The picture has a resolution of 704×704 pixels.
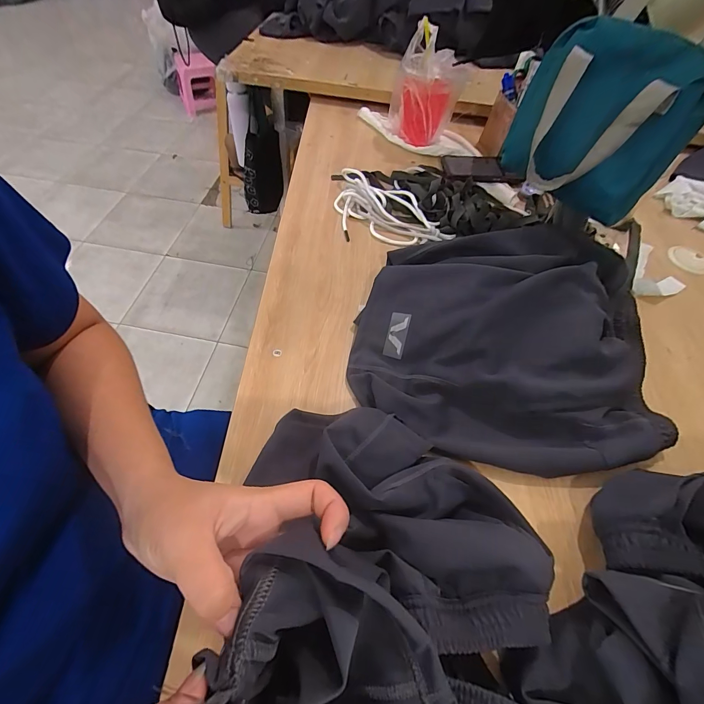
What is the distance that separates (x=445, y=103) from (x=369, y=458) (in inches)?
29.59

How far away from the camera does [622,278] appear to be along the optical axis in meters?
0.522

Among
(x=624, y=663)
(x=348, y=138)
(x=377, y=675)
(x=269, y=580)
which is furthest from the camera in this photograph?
(x=348, y=138)

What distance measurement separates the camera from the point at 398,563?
29.9cm

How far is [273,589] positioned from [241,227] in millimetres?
1812

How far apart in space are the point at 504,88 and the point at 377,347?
0.663 meters

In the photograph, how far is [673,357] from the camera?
550mm

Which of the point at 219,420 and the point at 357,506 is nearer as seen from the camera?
the point at 357,506

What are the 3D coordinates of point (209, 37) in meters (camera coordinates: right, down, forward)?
(-0.419, -0.920, 1.017)

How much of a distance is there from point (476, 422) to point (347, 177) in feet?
1.684

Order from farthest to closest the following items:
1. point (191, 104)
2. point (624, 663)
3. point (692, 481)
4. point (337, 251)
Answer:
point (191, 104) → point (337, 251) → point (692, 481) → point (624, 663)

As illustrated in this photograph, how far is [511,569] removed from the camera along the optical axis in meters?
0.295

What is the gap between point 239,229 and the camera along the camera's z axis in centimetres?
175.2

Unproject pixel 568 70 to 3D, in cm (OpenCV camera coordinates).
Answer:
(24.8, -32.6, 42.8)

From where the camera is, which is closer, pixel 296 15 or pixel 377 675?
pixel 377 675

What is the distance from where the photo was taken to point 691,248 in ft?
2.153

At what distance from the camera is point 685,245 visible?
0.668 meters

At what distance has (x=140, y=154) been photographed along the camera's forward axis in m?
2.047

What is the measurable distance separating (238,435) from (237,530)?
206 millimetres

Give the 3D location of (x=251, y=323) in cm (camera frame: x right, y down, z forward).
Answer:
(-40.4, -11.4, 140.9)

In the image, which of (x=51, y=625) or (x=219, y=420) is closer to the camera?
(x=51, y=625)

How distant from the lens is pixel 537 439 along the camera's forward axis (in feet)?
1.408

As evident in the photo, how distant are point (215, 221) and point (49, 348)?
166.6cm
